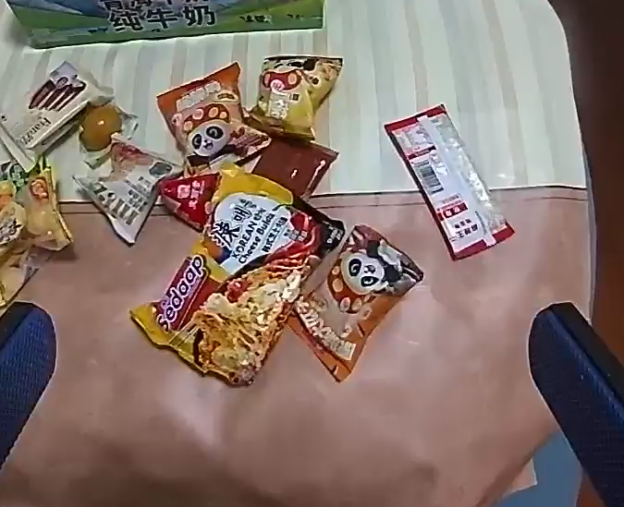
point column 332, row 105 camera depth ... 49.7 cm
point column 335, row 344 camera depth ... 42.6 cm
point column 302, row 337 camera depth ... 43.9 cm
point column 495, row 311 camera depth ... 45.1 cm
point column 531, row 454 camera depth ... 44.6 cm
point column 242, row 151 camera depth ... 47.9 cm
